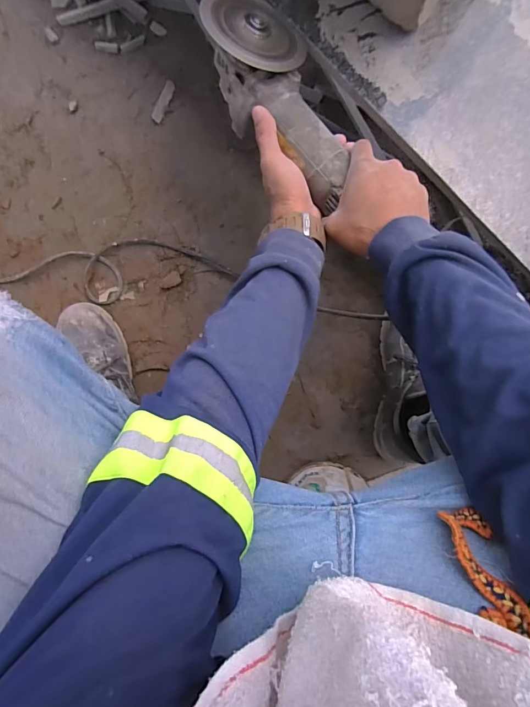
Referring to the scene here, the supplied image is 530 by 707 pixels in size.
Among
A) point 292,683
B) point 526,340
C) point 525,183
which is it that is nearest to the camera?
point 292,683

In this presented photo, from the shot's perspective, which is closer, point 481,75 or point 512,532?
point 512,532

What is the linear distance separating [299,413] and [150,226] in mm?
410

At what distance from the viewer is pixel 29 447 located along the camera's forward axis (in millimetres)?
217

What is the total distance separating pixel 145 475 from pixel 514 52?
1.696ft

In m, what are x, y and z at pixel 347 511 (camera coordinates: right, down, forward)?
(0.063, 0.120, 0.295)

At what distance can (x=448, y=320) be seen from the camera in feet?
0.933

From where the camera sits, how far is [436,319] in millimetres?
293

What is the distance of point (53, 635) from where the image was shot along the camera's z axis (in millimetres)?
170

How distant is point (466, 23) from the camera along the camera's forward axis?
1.273ft

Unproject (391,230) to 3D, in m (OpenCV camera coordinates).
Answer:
(0.107, -0.104, 0.326)

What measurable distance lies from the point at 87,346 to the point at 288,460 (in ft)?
1.242

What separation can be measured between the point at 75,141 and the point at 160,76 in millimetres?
178

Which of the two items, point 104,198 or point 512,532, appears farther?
point 104,198

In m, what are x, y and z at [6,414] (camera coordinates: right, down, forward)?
(-0.140, 0.033, 0.209)

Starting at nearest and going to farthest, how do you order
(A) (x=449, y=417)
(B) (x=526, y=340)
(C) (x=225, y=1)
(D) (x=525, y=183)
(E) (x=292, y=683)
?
(E) (x=292, y=683) → (B) (x=526, y=340) → (A) (x=449, y=417) → (C) (x=225, y=1) → (D) (x=525, y=183)

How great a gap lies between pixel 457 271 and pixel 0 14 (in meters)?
0.849

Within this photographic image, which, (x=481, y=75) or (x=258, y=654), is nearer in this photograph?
(x=258, y=654)

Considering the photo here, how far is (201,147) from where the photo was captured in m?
0.659

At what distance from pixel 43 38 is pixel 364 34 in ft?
1.879

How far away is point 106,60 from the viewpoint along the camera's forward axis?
2.133ft

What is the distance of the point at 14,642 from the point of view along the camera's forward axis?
0.172 m

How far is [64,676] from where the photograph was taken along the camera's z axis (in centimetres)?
15.3
